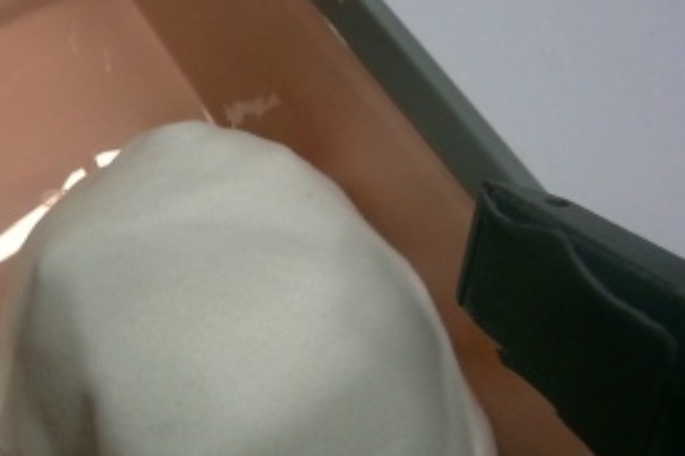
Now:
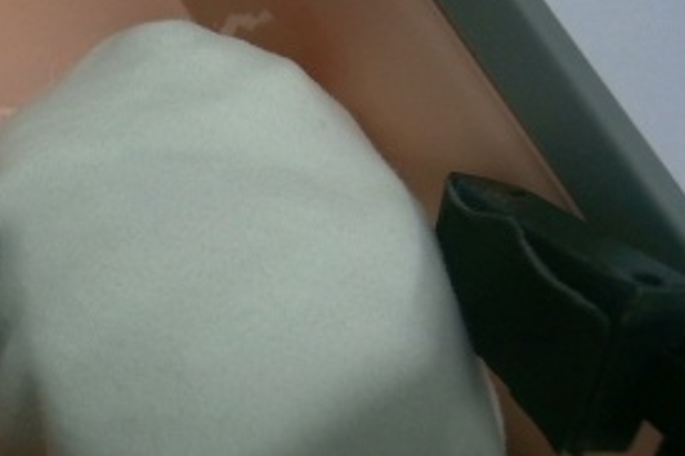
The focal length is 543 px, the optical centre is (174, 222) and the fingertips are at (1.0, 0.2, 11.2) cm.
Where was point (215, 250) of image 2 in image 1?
[231, 296]
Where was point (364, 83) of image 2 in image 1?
[352, 162]
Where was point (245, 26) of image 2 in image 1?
[253, 112]
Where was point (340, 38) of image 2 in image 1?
[330, 126]
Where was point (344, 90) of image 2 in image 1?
[337, 168]
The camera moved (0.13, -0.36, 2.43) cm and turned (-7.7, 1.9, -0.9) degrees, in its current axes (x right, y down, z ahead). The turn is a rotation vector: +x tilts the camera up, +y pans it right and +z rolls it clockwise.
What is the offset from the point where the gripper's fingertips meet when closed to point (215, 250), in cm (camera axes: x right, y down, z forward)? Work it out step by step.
Same point in image 1: (231, 296)
Lens distortion: small
Without the rotation = (231, 296) rotated by (7.7, -1.9, 0.9) degrees = (212, 223)
Shift in y = 223 - 250 = -27 px
Pixels from centre = 223 - 222 = 1 px
Depth = (focal length * move down - pixels from centre * move ahead) / shift = (543 * (-0.36) - 1 * 2.43) / (-27) = (-195.48 - 2.43) / (-27) = -197.91 / (-27) = 7.3 cm
Right of the camera = (x - centre x) * depth / focal length = (215 - 174) * 7.3 / 543 = 0.6 cm
Down from the camera = (y - centre y) * depth / focal length = (250 - 222) * 7.3 / 543 = 0.4 cm
From the fingertips = (right, down, depth) - fingertips = (0.6, 0.4, 7.3) - (1.0, 0.2, 11.2) = (-0.4, 0.2, -3.9) cm
Between the fingers? maybe
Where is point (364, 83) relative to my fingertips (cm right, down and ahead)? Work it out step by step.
Same point in image 1: (352, 162)
Lens distortion: small
Without the rotation = (352, 162) rotated by (7.7, -1.9, 0.9) degrees = (338, 90)
Shift in x = 338 - 364 = -26 px
Pixels from centre = 338 - 174 = 164 px
Depth = (focal length * move right - pixels from centre * move ahead) / shift = (543 * 0.13 - 164 * 2.43) / (-26) = (70.59 - 398.52) / (-26) = -327.93 / (-26) = 12.6 cm
Right of the camera = (x - centre x) * depth / focal length = (364 - 174) * 12.6 / 543 = 4.4 cm
Down from the camera = (y - centre y) * depth / focal length = (83 - 222) * 12.6 / 543 = -3.2 cm
From the fingertips = (right, down, depth) - fingertips = (4.4, -3.2, 12.6) - (1.0, 0.2, 11.2) = (3.4, -3.4, 1.4) cm
Between the fingers? no
